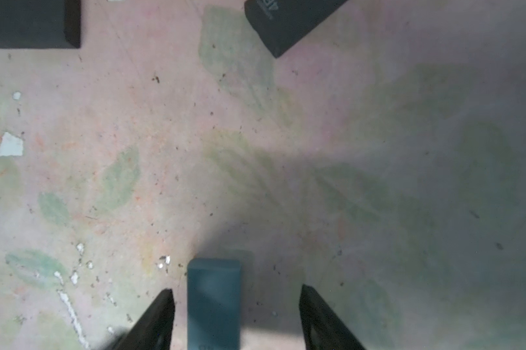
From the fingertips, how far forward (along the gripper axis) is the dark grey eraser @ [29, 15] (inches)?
Looks like 2.3 in.
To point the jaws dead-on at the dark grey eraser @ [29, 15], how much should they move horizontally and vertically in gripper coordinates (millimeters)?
To line the gripper up with the dark grey eraser @ [29, 15] in its own frame, it should move 95 mm to the left and 103 mm up.
